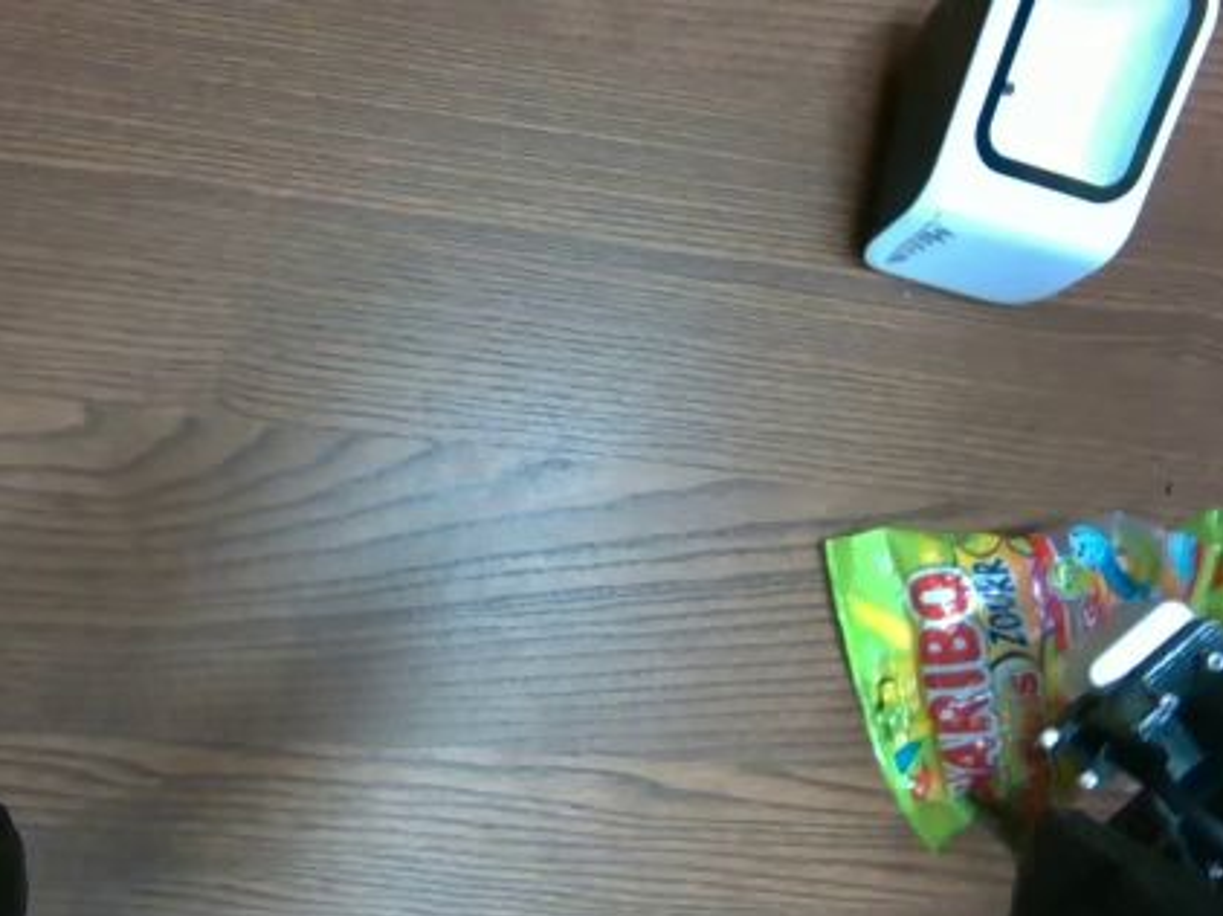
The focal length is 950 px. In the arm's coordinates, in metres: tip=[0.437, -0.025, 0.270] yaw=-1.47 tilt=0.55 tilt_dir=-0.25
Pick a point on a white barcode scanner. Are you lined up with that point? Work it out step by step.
White barcode scanner: pixel (1044, 82)
Spot straight below the gripper: (357, 653)
Error right in the image ≈ 0.242 m
Error up in the image ≈ 0.213 m
Image right, in the arm's axes = (cos(yaw), sin(yaw)) = (cos(-1.47), sin(-1.47)) = (0.101, -0.995)
Image up, in the arm's axes = (-sin(yaw), cos(yaw)) = (0.995, 0.101)
Move = error right × image right + error up × image up = 0.242 × (0.101, -0.995) + 0.213 × (0.995, 0.101) = (0.236, -0.219) m
Goal = tip + move = (0.437, -0.025) + (0.236, -0.219) = (0.673, -0.244) m
Distance to move = √(0.236² + (-0.219)²) = 0.322 m
Lined up (within 0.02 m)? 0.322 ≥ 0.02, so no
